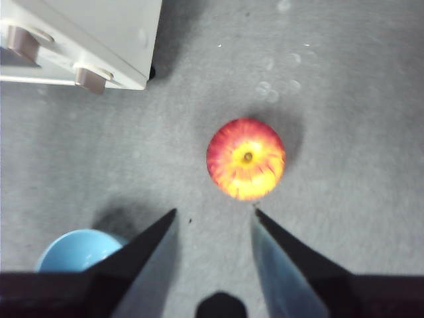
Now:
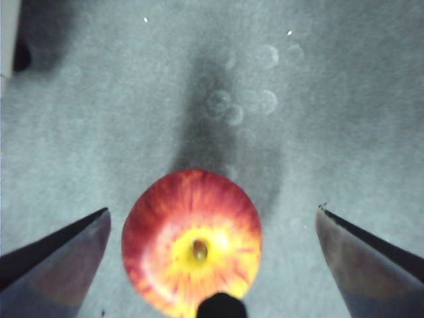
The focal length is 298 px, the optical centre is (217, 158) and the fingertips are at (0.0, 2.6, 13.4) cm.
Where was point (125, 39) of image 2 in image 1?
[208, 57]
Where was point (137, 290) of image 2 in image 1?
[214, 177]
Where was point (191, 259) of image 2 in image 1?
[243, 161]
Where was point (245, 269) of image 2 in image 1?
[273, 166]
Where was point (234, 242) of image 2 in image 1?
[266, 150]
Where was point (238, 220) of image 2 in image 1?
[269, 139]
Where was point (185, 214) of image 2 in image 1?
[240, 135]
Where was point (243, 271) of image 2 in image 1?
[271, 166]
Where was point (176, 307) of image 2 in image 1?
[235, 183]
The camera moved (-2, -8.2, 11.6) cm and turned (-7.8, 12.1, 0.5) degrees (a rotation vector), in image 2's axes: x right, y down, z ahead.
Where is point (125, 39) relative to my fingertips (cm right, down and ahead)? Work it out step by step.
Match in image 1: (208, 57)
Lens distortion: small
Without the rotation = (208, 57) rotated by (7.8, -12.1, -0.5) degrees = (140, 6)
Parallax in y = 6 − 39 = -33 px
Pixels from centre = 6 − 158 = -152 px
Depth = (focal length × move down − pixels from centre × move ahead) ÷ parallax = (298 × (-8.2) − (-152) × 11.6) ÷ (-33) = (-2443.6 − (-1763.2)) ÷ (-33) = -680.4 ÷ (-33) = 20.6 cm
Right of the camera = (x − centre x) × depth ÷ focal length = (125 − 217) × 20.6 ÷ 298 = -6.4 cm
Down from the camera = (y − centre y) × depth ÷ focal length = (39 − 158) × 20.6 ÷ 298 = -8.2 cm
From the fingertips = (right, down, depth) − fingertips = (-6.4, -8.2, 20.6) − (0.0, 2.6, 13.4) = (-6.4, -10.8, 7.2) cm
Between the fingers? no
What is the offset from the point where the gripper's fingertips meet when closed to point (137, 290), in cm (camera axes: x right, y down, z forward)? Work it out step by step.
Match in image 1: (214, 177)
Lens distortion: small
Without the rotation = (214, 177) rotated by (7.8, -12.1, -0.5) degrees = (150, 136)
Parallax in y = 136 − 290 = -154 px
Pixels from centre = 136 − 158 = -22 px
Depth = (focal length × move down − pixels from centre × move ahead) ÷ parallax = (298 × (-8.2) − (-22) × 11.6) ÷ (-154) = (-2443.6 − (-255.2)) ÷ (-154) = -2188.4 ÷ (-154) = 14.2 cm
Right of the camera = (x − centre x) × depth ÷ focal length = (137 − 217) × 14.2 ÷ 298 = -3.8 cm
Down from the camera = (y − centre y) × depth ÷ focal length = (290 − 158) × 14.2 ÷ 298 = 6.3 cm
From the fingertips = (right, down, depth) − fingertips = (-3.8, 6.3, 14.2) − (0.0, 2.6, 13.4) = (-3.8, 3.7, 0.8) cm
Between the fingers? no
